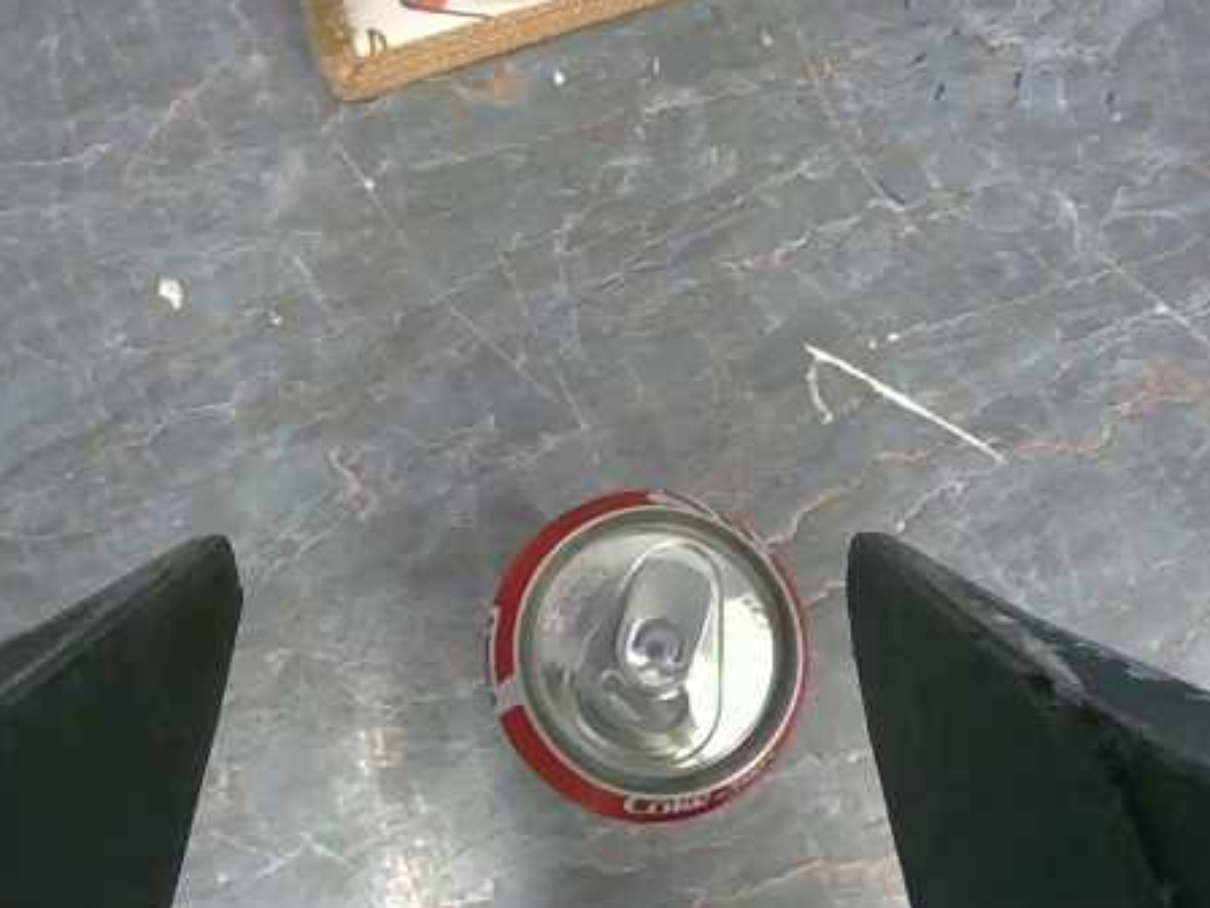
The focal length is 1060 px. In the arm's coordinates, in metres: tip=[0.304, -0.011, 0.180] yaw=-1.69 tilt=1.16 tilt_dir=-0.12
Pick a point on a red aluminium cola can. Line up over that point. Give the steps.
Red aluminium cola can: pixel (649, 625)
Spot straight below the gripper: (541, 601)
Error right in the image ≈ 0.020 m
Error up in the image ≈ -0.005 m
Image right, in the arm's axes = (cos(yaw), sin(yaw)) = (cos(-1.69), sin(-1.69)) = (-0.119, -0.993)
Image up, in the arm's axes = (-sin(yaw), cos(yaw)) = (0.993, -0.119)
Move = error right × image right + error up × image up = 0.020 × (-0.119, -0.993) + (-0.005) × (0.993, -0.119) = (-0.007, -0.019) m
Target = tip + move = (0.304, -0.011) + (-0.007, -0.019) = (0.297, -0.030) m
Length of the move = √((-0.007)² + (-0.019)²) = 0.02025 m
Lined up to begin with (within 0.02 m)? 0.02025 ≥ 0.02, so no
